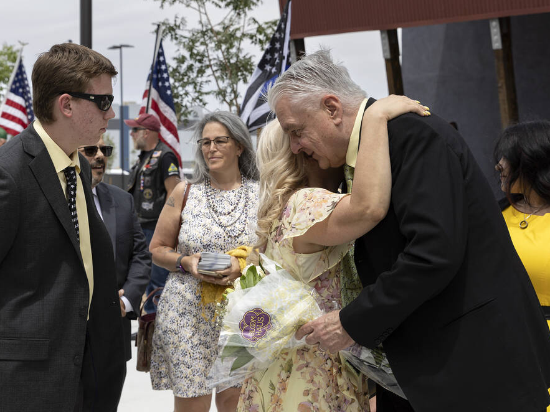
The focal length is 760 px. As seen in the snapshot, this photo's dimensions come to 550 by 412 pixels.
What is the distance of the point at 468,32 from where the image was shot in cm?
1883

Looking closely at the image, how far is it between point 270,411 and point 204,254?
1500mm

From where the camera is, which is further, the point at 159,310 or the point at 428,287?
the point at 159,310

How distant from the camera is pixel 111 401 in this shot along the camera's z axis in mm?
2959

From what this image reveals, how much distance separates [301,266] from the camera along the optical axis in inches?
109

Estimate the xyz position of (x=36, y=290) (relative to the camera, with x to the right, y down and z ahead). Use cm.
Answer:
(-81, 29, 256)

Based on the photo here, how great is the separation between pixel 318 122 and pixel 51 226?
98 centimetres

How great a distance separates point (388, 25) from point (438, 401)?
13310mm

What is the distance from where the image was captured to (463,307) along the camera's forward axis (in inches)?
91.9

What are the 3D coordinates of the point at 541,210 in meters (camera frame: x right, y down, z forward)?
(1.25, 0.02, 3.59)

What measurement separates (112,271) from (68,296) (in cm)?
36

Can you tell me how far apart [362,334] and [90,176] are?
1430 mm

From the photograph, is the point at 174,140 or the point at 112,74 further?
the point at 174,140

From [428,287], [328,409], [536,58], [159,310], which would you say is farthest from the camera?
[536,58]

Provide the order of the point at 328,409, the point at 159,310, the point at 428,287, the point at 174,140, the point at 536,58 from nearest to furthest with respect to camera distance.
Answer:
the point at 428,287 → the point at 328,409 → the point at 159,310 → the point at 174,140 → the point at 536,58

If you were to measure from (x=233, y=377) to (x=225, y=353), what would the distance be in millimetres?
137

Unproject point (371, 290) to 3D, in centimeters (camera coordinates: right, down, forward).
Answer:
(30, 26, 234)

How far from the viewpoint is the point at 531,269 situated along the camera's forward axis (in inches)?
137

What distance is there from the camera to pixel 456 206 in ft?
7.53

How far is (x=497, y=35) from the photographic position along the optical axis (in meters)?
14.0

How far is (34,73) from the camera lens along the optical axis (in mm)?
2728

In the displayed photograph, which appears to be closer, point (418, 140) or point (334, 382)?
point (418, 140)

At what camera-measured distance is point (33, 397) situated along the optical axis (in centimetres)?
253
